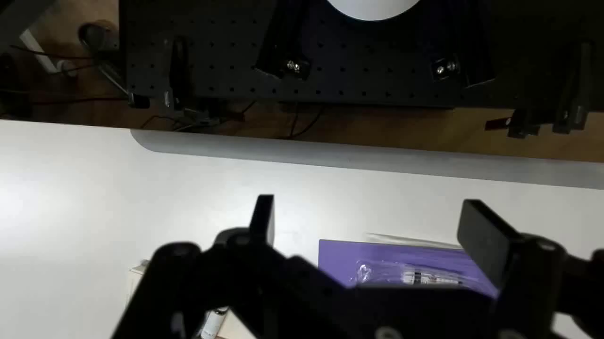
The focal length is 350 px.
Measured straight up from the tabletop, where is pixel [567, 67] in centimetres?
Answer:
roughly 1.5 cm
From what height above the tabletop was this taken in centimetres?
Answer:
roughly 52.4 cm
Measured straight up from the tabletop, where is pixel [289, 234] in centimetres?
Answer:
roughly 0.0 cm
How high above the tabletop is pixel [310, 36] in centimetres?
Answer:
roughly 1.6 cm
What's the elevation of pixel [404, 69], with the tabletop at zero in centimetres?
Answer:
roughly 1.6 cm
